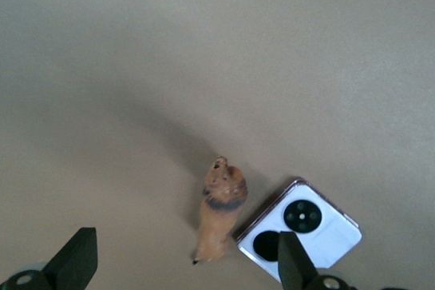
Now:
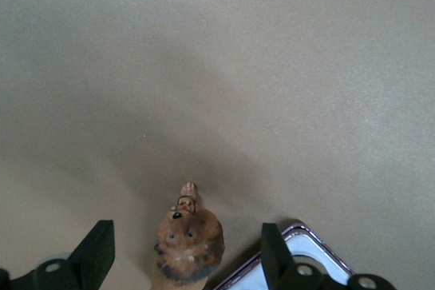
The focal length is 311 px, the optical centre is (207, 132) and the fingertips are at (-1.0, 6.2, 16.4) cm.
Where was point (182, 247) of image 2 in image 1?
[221, 186]
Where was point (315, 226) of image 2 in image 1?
[312, 180]
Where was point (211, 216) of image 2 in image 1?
[236, 170]
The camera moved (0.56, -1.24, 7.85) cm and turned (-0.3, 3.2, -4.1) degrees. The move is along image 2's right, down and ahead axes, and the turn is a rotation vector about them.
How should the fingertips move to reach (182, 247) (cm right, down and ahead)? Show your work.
Same point in image 1: (221, 186)
Lens distortion: small
Without the rotation = (221, 186) rotated by (0.3, -3.2, 4.1) degrees = (200, 185)
Shift in y = 185 − 247 = -62 px
Pixels from centre = 185 − 132 = 53 px
Depth = (focal length × move down − pixels from centre × move ahead) / shift = (311 × (-1.24) − 53 × 7.85) / (-62) = (-385.64 − 416.05) / (-62) = -801.69 / (-62) = 12.9 cm
Right of the camera = (x − centre x) × depth / focal length = (182 − 207) × 12.9 / 311 = -1.0 cm
Down from the camera = (y − centre y) × depth / focal length = (247 − 132) × 12.9 / 311 = 4.8 cm
Offset = (right, down, depth) − fingertips = (-1.0, 4.8, 12.9) − (-1.0, 6.2, 16.4) = (0.0, -1.4, -3.5) cm
Would closing now pinch that exact spot? maybe
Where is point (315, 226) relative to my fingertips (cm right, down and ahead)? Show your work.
Same point in image 1: (312, 180)
Lens distortion: small
Without the rotation = (312, 180) rotated by (0.3, -3.2, 4.1) degrees = (289, 184)
Shift in y = 184 − 226 = -42 px
Pixels from centre = 184 − 132 = 52 px
Depth = (focal length × move down − pixels from centre × move ahead) / shift = (311 × (-1.24) − 52 × 7.85) / (-42) = (-385.64 − 408.2) / (-42) = -793.84 / (-42) = 18.9 cm
Right of the camera = (x − centre x) × depth / focal length = (315 − 207) × 18.9 / 311 = 6.6 cm
Down from the camera = (y − centre y) × depth / focal length = (226 − 132) × 18.9 / 311 = 5.7 cm
Offset = (right, down, depth) − fingertips = (6.6, 5.7, 18.9) − (-1.0, 6.2, 16.4) = (7.6, -0.5, 2.5) cm
Would closing now pinch that exact spot? no
